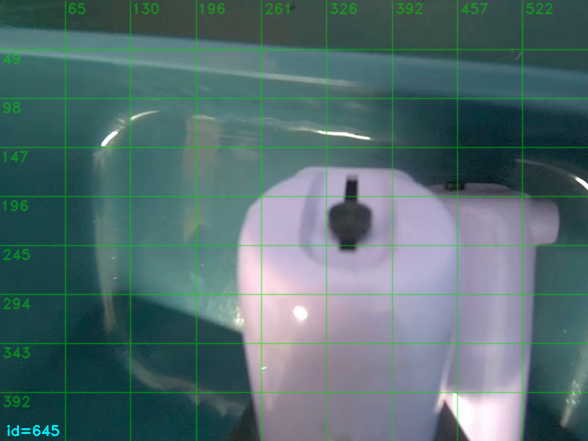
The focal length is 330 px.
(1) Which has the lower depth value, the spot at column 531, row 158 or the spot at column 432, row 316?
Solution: Looks like the spot at column 432, row 316.
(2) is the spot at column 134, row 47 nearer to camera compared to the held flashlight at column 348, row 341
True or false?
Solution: False.
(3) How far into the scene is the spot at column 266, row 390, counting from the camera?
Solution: Around 2.6 inches.
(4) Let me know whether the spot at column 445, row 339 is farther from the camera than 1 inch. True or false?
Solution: True.
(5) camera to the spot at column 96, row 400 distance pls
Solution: Somewhere near 6.6 inches.
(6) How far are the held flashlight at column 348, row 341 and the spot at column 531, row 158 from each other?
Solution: I get 3.6 inches.
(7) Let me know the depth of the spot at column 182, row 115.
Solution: Maybe 6.0 inches.
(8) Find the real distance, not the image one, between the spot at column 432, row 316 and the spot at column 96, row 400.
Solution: Approximately 6.8 inches.
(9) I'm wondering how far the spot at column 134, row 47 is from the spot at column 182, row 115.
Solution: It's about 2.8 inches.
